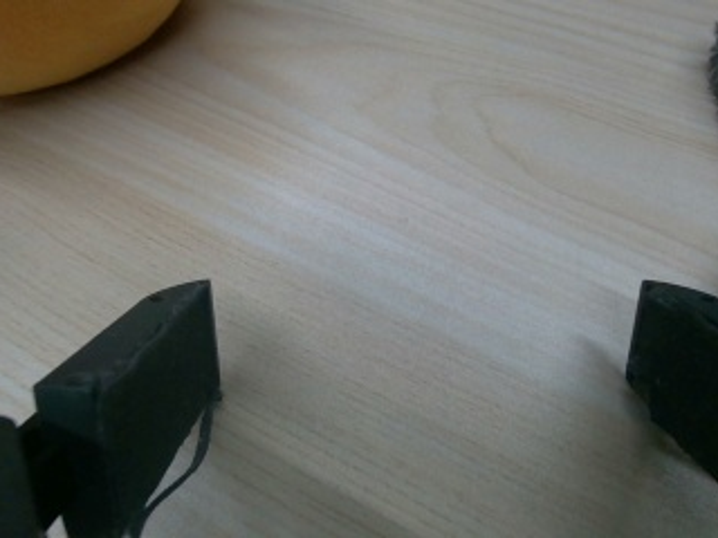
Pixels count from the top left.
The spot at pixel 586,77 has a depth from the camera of 14.0 cm.
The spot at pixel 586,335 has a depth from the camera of 10.4 cm.
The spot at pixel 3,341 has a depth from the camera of 11.0 cm.
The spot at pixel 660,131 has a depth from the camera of 13.0 cm.
